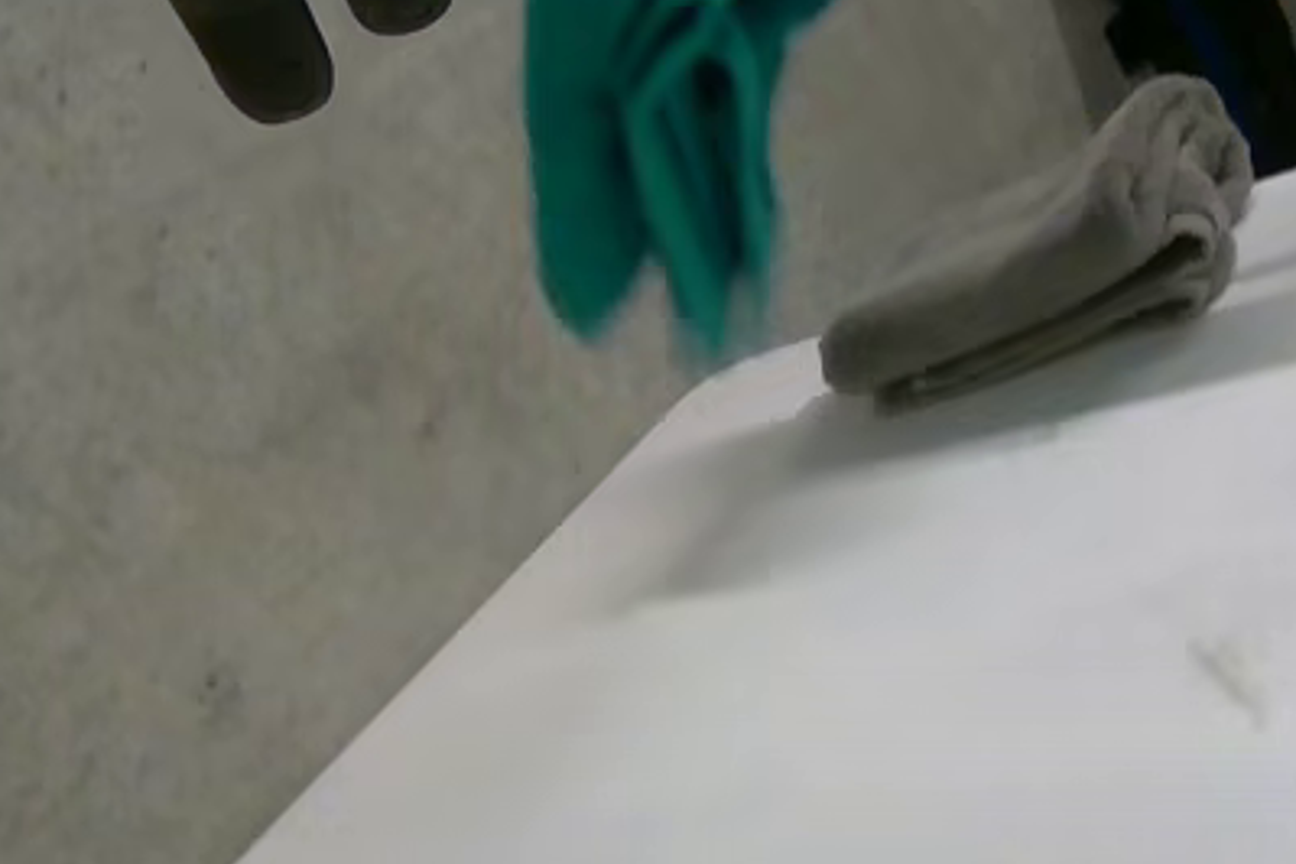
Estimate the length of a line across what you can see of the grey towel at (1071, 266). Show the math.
Actual size ≈ 23.3 cm
Edges: (878, 398), (1246, 148)
Apparent size = sqrt((1246 - 878)^2 + (398 - 148)^2) = 445 px
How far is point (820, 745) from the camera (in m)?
0.451
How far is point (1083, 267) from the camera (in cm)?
59.1
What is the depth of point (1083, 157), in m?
0.621
